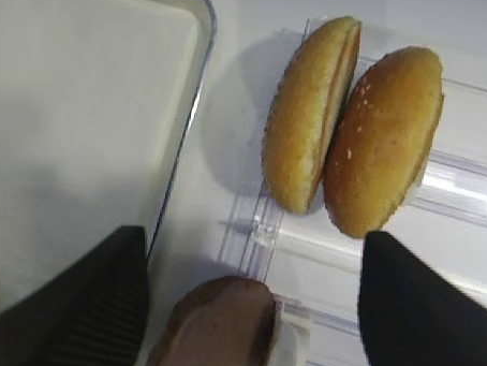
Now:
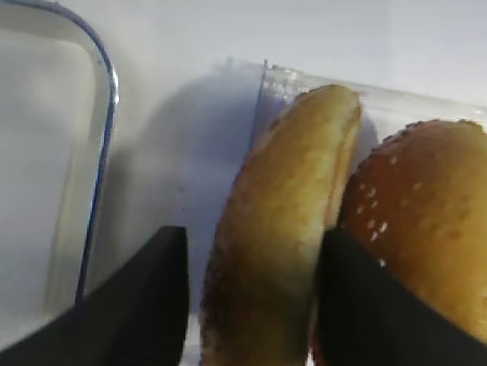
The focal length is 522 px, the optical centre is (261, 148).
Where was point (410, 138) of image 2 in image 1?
[390, 56]
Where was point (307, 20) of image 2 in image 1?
[334, 8]
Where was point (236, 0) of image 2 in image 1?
out of view
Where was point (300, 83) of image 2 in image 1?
hidden
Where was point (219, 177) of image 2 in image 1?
[270, 104]
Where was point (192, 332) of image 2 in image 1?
[243, 206]
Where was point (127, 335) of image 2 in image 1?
on the gripper
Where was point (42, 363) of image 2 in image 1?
on the gripper
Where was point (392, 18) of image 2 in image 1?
[388, 10]
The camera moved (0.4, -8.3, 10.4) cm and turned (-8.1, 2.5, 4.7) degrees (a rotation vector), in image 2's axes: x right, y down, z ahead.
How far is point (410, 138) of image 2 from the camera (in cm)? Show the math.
In image 1: (390, 56)
Lens distortion: small
Corrected for the turn = (390, 56) rotated by (8.1, -2.5, -4.7) degrees = (359, -31)
Parallax in y = -31 - 138 = -169 px
Pixels from centre = -31 - 148 = -179 px
Depth = (focal length * move down - pixels from centre * move ahead) / parallax = (522 * (-8.3) - (-179) * 10.4) / (-169) = (-4332.6 - (-1861.6)) / (-169) = -2471 / (-169) = 14.6 cm
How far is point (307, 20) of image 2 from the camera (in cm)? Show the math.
In image 1: (334, 8)
Lens distortion: small
Corrected for the turn = (334, 8) rotated by (8.1, -2.5, -4.7) degrees = (299, -79)
Parallax in y = -79 - 20 = -99 px
Pixels from centre = -79 - 148 = -227 px
Depth = (focal length * move down - pixels from centre * move ahead) / parallax = (522 * (-8.3) - (-227) * 10.4) / (-99) = (-4332.6 - (-2360.8)) / (-99) = -1971.8 / (-99) = 19.9 cm
